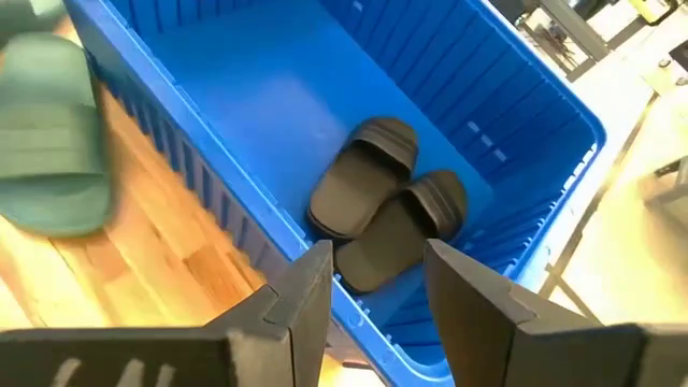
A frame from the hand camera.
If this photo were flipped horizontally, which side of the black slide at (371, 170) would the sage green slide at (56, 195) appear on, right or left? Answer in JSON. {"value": "right"}
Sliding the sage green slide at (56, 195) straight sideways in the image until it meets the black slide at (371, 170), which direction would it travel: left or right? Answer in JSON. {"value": "right"}
